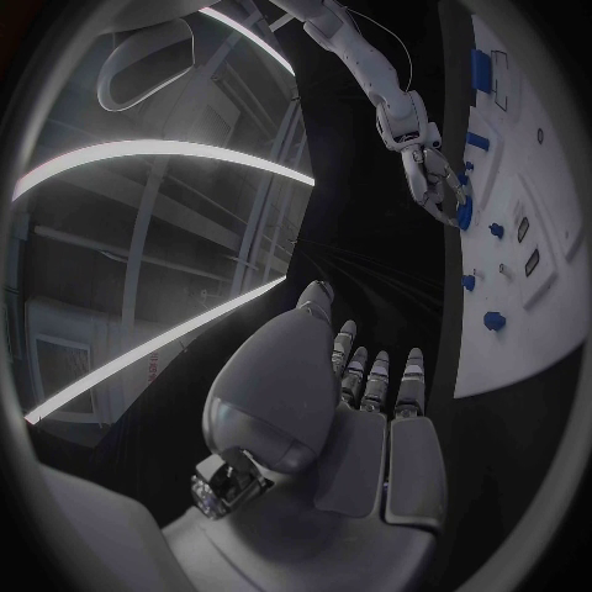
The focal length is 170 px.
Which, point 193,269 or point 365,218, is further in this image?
point 193,269

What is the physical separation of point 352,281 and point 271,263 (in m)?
2.088

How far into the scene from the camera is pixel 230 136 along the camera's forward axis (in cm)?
194.8

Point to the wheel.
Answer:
(464,213)

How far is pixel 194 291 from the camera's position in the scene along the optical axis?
83.36 inches

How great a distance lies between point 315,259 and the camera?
4.582 ft

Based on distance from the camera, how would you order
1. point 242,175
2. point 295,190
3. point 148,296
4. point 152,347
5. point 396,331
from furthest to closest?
point 295,190, point 242,175, point 148,296, point 152,347, point 396,331

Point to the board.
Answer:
(543,295)

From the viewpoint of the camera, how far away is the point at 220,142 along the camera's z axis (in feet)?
6.120

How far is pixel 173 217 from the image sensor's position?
1.561m

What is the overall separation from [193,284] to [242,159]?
4.966ft

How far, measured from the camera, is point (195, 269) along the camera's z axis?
203.3 centimetres

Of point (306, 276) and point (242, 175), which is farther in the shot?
point (242, 175)

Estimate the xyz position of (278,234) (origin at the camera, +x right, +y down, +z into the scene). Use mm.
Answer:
(-376, -922, 2933)

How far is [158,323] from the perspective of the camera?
1860mm

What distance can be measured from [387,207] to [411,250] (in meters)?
0.331

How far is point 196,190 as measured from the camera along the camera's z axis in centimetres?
177.9

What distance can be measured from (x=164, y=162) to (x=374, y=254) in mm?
2212

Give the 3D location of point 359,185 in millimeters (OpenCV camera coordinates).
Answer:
(511, -761, 1234)
